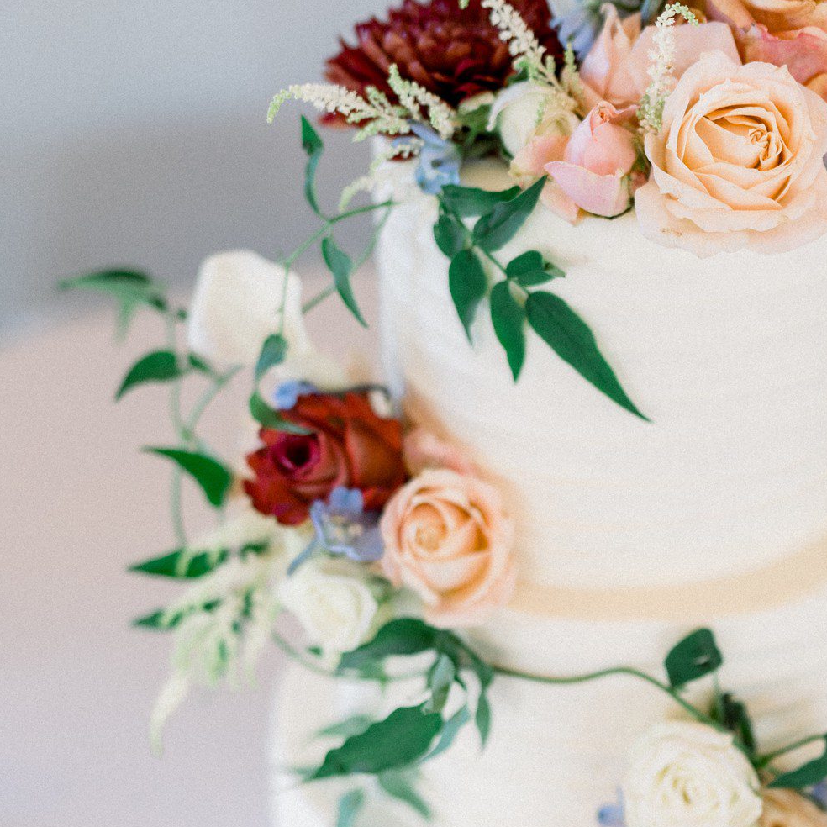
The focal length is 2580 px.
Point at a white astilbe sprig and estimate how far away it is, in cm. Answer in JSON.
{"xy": [223, 612], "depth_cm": 82.2}
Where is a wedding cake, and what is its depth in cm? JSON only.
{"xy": [612, 587], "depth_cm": 80.4}
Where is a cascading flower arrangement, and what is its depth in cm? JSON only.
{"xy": [417, 530], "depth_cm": 77.7}
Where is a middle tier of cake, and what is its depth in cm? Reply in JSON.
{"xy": [771, 662], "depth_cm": 80.9}
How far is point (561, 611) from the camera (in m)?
0.795
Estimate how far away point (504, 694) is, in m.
0.812
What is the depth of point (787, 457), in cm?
79.7
